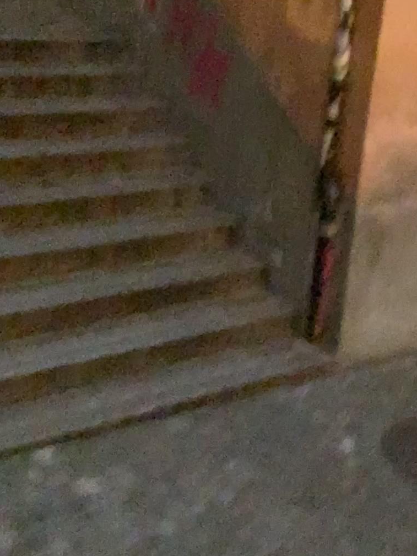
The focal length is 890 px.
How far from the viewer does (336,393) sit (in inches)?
180

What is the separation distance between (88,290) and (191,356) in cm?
63

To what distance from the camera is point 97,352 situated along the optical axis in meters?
4.36

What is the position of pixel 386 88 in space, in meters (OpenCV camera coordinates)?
(0.89, -0.95, 4.39)

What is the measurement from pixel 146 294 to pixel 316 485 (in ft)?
5.02

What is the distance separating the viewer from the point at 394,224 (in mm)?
4795

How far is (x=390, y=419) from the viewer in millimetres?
4335

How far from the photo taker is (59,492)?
3.64m

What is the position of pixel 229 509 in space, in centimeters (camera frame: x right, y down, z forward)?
(9, 93, 361)

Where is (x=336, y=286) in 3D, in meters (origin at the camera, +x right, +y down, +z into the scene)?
(0.70, 0.05, 4.81)

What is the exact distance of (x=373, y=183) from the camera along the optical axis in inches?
182

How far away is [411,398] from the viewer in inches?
179

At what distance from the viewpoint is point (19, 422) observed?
13.2 feet

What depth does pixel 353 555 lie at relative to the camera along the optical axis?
341 cm
